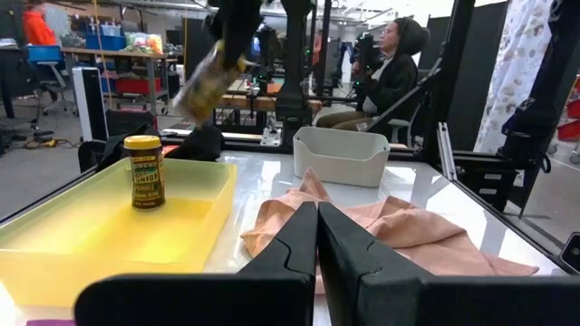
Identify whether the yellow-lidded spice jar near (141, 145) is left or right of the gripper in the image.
left
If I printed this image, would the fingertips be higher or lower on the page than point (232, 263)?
higher
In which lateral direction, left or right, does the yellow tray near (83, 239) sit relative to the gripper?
left
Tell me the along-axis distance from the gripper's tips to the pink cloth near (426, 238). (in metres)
~0.255 metres
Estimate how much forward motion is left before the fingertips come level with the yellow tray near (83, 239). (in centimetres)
~22.2 centimetres
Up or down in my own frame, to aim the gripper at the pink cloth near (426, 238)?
down
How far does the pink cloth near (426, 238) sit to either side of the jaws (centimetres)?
right by 17.7 centimetres
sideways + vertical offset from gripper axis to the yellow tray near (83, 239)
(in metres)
left by 0.280 metres, then down by 0.162 metres
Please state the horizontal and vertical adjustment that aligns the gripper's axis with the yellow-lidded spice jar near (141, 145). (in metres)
left by 0.228 metres, then down by 0.060 metres
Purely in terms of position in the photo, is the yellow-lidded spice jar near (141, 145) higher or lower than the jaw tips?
higher
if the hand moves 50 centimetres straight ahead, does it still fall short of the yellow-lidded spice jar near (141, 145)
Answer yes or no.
no
